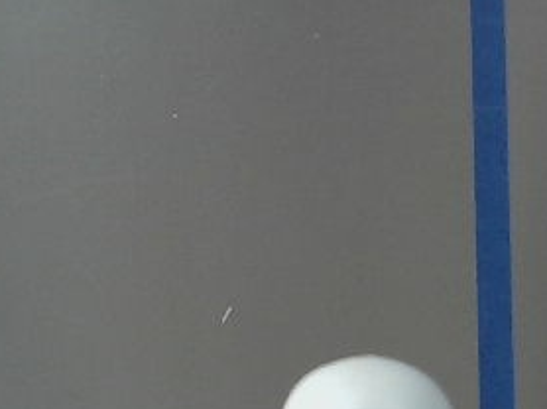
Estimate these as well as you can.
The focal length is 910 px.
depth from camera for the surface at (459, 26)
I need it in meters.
0.271

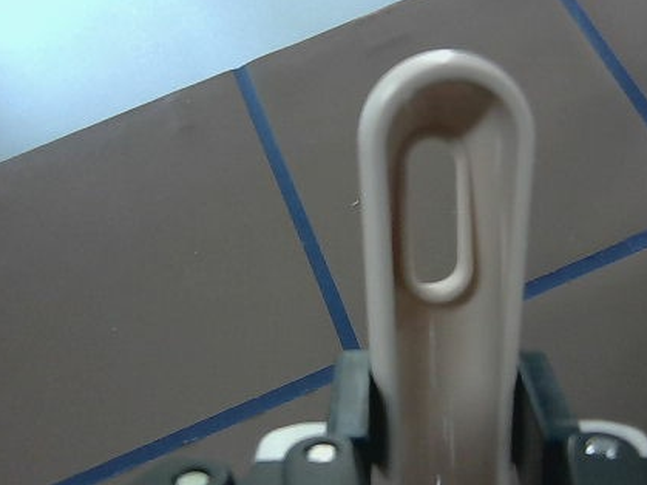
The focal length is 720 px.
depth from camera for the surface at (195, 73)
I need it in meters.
1.598

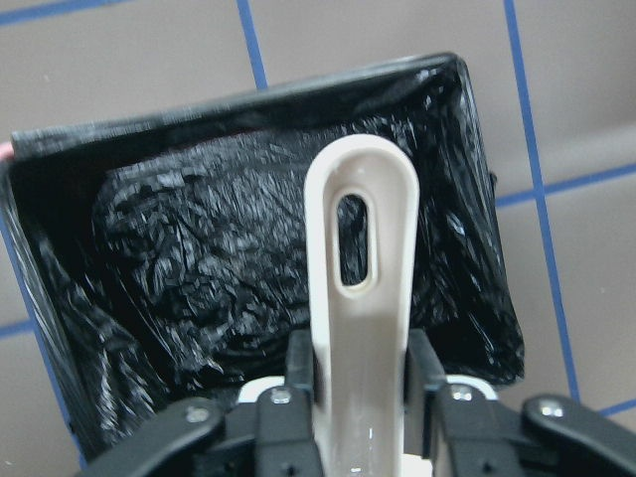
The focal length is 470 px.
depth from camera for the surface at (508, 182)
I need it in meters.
0.442

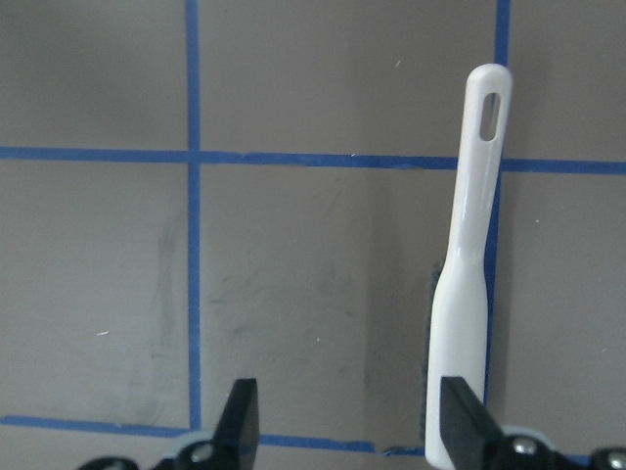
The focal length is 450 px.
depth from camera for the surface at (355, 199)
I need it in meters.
0.358

